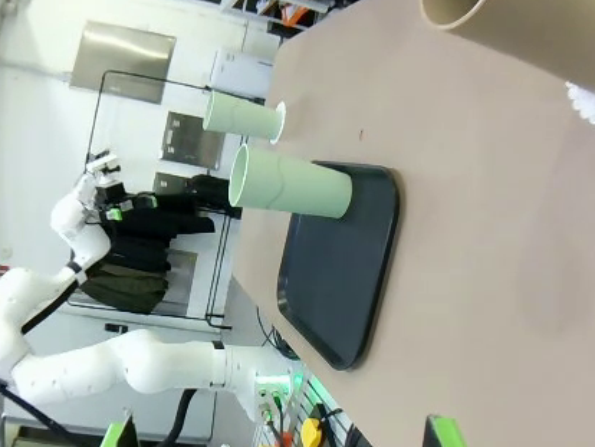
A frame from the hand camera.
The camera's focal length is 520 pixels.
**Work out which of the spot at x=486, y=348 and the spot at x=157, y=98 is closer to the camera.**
The spot at x=486, y=348

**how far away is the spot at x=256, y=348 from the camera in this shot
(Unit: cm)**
Approx. 117.3 cm

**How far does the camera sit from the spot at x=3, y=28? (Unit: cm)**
Approx. 378.2 cm

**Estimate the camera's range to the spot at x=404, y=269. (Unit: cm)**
Approx. 57.3 cm

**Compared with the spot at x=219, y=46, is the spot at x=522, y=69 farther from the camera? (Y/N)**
N

